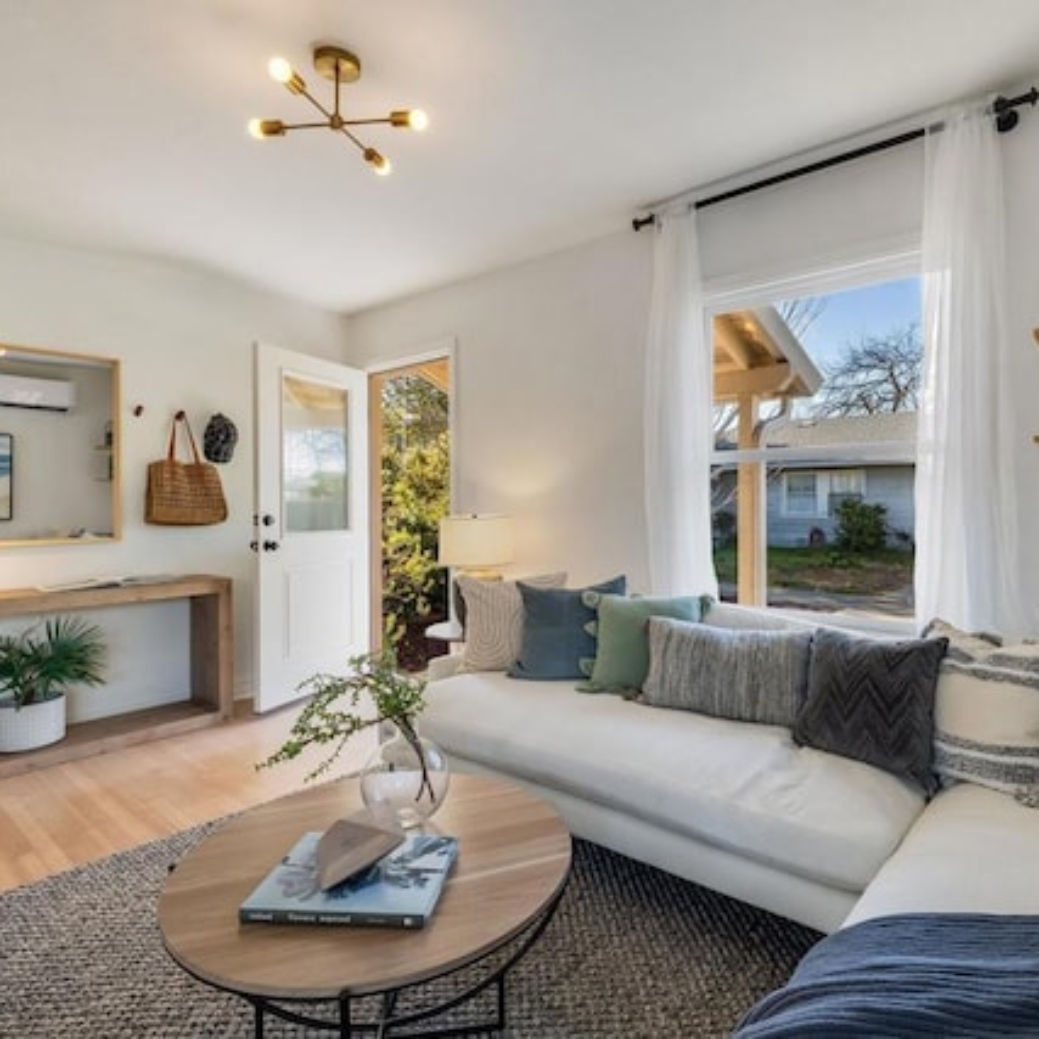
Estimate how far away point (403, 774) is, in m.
1.504
